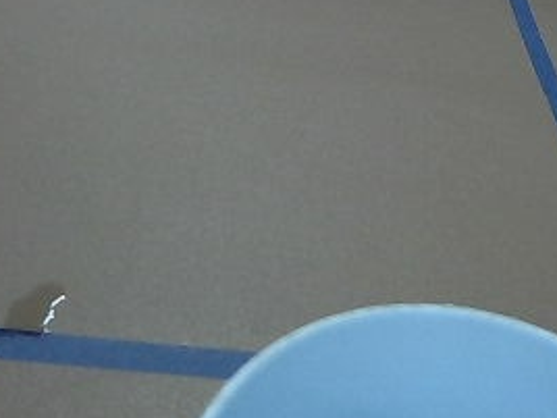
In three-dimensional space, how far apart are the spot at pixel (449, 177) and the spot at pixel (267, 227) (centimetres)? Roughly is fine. 7 centimetres
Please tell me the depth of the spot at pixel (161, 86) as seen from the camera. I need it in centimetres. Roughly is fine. 36 centimetres
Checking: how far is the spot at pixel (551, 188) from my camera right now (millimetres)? 340 millimetres
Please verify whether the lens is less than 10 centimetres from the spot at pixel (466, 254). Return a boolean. false
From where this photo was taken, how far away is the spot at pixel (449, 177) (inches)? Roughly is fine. 13 inches
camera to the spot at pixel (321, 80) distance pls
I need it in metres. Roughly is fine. 0.38 metres
